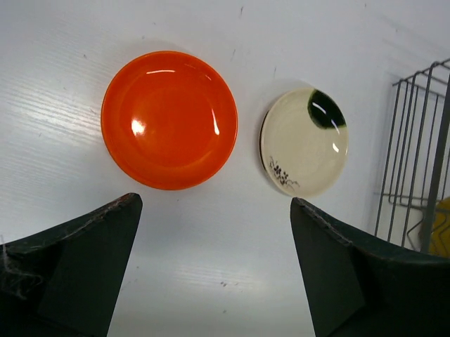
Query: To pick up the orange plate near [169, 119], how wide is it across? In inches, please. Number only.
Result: 6.0
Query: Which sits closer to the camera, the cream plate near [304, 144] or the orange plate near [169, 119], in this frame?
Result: orange plate
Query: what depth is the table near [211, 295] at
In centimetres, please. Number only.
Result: 36.2
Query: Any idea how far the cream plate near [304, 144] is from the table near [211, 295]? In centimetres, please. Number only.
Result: 24.4
